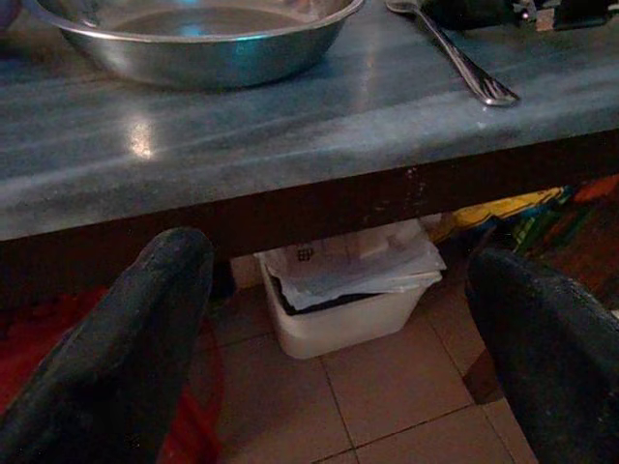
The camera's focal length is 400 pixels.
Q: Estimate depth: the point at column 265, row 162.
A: ~6 in
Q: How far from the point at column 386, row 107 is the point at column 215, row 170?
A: ~3 in
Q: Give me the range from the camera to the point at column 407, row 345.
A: ~35 in
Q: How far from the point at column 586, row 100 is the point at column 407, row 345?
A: ~30 in
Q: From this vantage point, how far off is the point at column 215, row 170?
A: ~6 in
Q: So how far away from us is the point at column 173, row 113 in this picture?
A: ~7 in
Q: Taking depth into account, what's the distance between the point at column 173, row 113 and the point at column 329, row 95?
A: ~3 in
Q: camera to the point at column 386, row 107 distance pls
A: ~7 in
